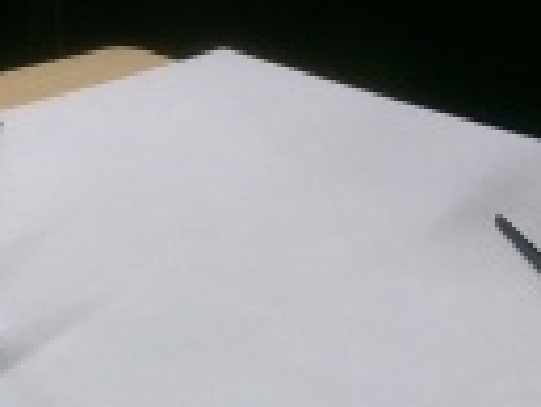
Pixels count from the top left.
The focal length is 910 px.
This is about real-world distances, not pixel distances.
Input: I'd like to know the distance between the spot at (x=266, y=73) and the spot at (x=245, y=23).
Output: 33.6in
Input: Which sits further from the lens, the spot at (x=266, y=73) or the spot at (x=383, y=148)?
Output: the spot at (x=266, y=73)
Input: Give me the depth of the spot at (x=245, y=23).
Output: 60.3in
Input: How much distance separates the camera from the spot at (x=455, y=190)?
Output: 21.4in
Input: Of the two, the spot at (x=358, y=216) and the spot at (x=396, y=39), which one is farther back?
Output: the spot at (x=396, y=39)
